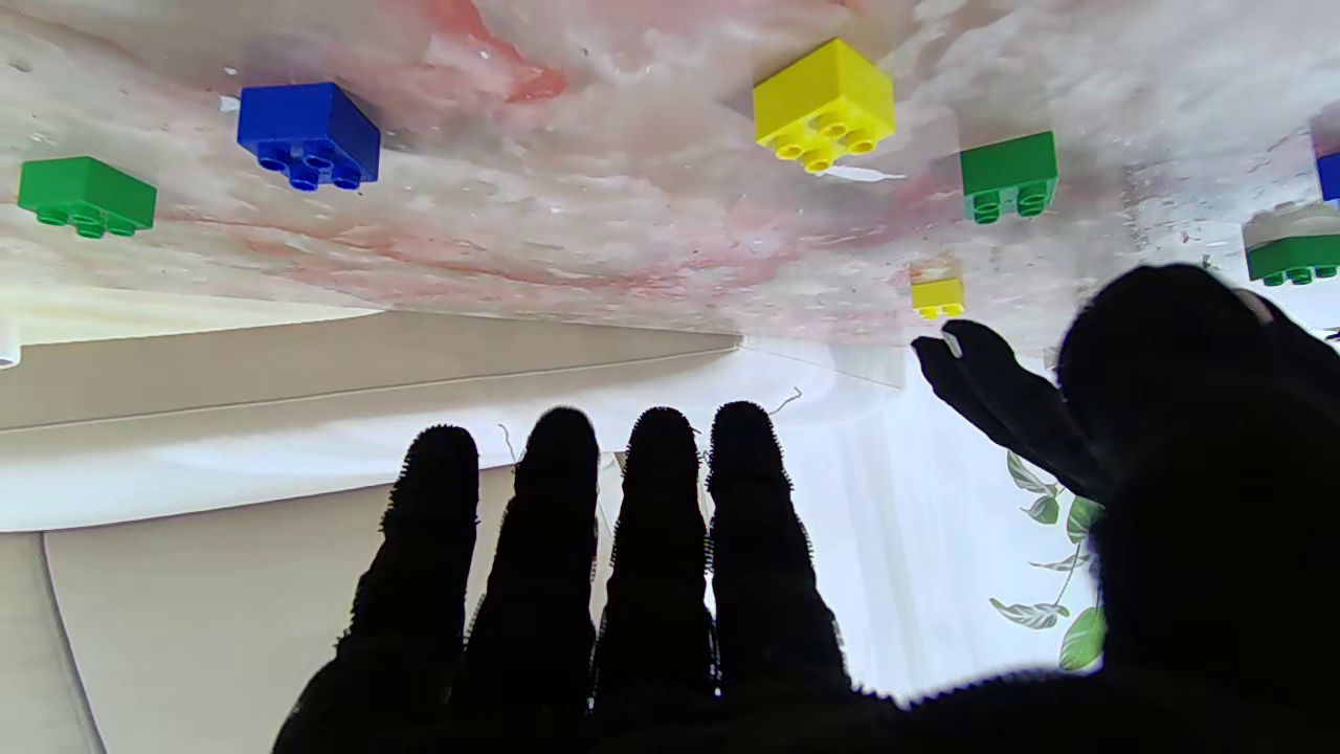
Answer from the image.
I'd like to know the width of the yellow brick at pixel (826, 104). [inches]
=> 1.7 inches
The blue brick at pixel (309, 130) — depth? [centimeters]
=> 18.1 centimeters
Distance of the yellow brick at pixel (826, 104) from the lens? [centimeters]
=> 16.7 centimeters
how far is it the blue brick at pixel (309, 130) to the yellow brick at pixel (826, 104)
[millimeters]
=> 160 millimeters
